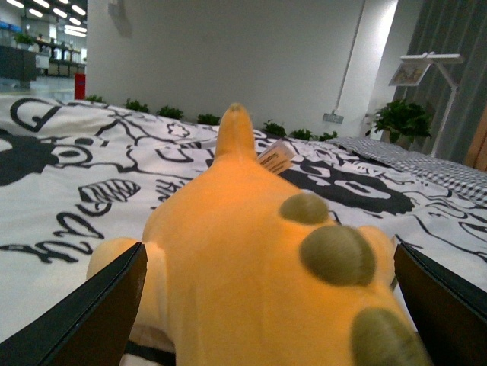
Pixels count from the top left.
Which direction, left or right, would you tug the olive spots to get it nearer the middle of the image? left
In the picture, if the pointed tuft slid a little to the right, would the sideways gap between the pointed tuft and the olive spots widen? no
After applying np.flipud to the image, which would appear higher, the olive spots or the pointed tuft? the olive spots
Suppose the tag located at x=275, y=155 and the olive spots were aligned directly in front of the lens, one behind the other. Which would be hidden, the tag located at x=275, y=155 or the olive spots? the tag
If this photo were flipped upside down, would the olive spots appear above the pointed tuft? yes
